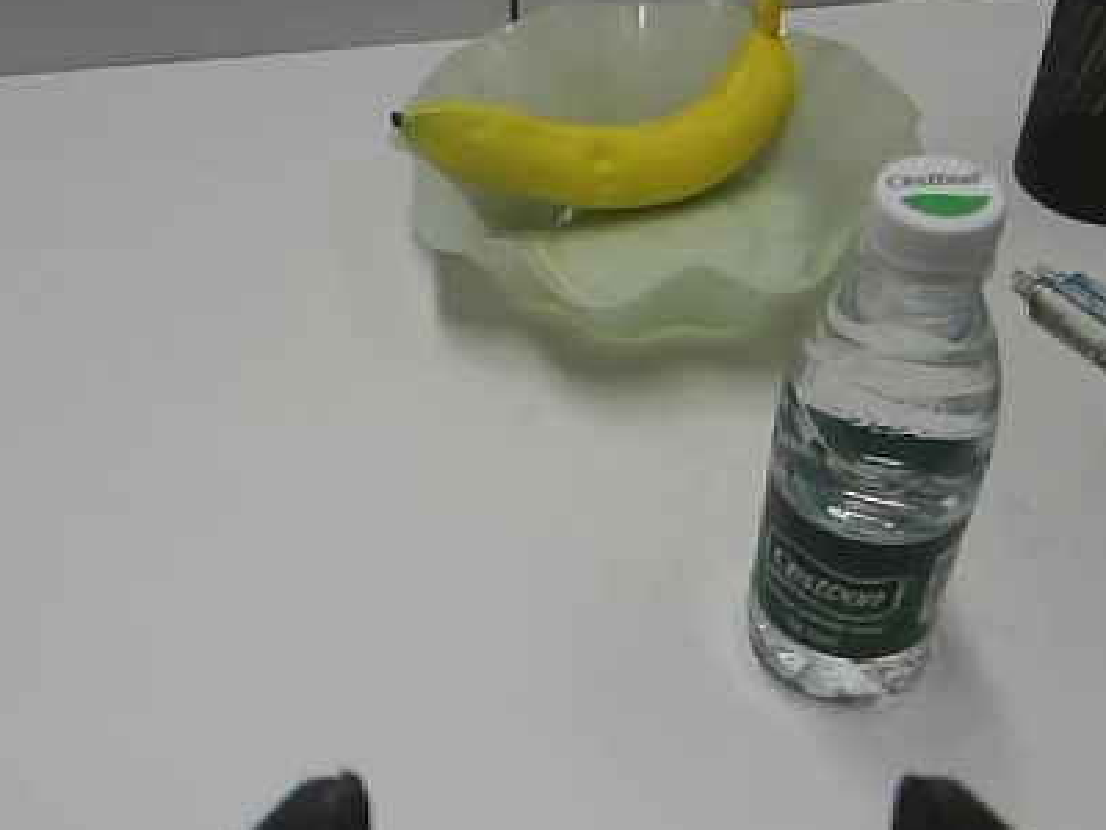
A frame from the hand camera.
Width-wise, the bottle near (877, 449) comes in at 0.056 m.
